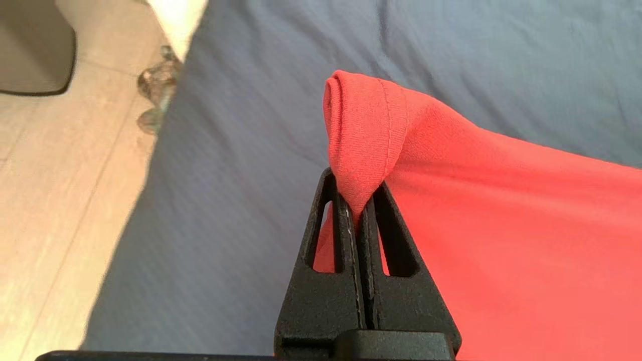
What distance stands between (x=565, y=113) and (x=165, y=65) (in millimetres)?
854

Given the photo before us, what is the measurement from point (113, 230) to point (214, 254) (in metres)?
0.632

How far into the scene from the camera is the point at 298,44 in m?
0.312

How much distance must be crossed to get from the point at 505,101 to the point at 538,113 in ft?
0.146

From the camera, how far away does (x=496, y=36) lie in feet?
1.269

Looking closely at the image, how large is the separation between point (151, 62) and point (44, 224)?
0.457 meters

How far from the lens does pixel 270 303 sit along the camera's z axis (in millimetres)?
240

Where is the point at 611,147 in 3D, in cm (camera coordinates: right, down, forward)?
(34.3, -4.7, 38.0)

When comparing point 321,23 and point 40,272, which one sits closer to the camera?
point 321,23

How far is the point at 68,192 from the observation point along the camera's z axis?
72.9 cm

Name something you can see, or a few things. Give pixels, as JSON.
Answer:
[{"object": "garment", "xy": [366, 145]}]

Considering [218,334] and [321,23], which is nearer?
[218,334]

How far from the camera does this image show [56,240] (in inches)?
27.72

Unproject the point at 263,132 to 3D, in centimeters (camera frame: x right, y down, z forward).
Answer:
(-5.0, -4.6, 27.6)

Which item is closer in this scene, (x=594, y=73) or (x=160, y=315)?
(x=160, y=315)

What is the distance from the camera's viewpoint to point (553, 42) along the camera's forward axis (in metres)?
0.410

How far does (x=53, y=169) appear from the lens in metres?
0.734

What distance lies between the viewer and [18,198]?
27.76 inches
